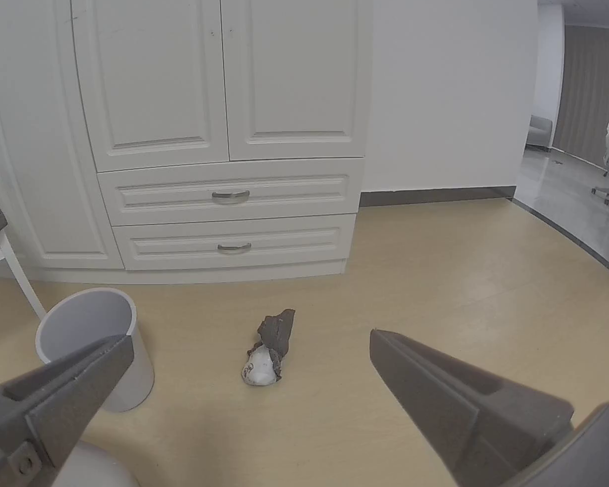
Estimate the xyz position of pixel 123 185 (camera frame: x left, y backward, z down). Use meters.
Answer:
(0.516, -0.606, -0.157)

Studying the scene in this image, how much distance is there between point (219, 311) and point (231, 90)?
65.2 centimetres

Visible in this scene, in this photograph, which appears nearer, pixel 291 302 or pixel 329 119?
pixel 329 119

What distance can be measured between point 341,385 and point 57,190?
998mm

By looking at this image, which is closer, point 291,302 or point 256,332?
point 256,332

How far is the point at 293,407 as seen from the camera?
0.570m

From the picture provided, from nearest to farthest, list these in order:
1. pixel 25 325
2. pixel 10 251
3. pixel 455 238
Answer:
pixel 10 251 → pixel 25 325 → pixel 455 238

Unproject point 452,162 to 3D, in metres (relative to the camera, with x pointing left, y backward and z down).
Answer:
(-0.946, -1.503, -0.470)

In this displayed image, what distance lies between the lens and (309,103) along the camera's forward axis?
2.038 feet

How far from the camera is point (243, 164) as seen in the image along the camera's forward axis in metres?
0.667

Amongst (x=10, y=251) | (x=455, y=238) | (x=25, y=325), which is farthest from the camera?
(x=455, y=238)

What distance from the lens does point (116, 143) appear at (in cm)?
53.7

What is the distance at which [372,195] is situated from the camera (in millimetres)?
1490

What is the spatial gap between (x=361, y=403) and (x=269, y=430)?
0.228m

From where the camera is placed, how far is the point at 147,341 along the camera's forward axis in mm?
645

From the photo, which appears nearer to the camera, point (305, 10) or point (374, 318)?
point (305, 10)

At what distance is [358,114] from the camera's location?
66.8cm

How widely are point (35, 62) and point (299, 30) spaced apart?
0.734m

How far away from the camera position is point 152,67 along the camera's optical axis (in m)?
0.464

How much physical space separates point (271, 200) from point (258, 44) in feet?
1.407

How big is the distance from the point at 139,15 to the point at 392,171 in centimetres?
138.5

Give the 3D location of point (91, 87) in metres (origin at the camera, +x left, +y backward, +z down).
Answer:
(0.534, -0.435, -0.397)

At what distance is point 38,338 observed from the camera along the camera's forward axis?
330 mm
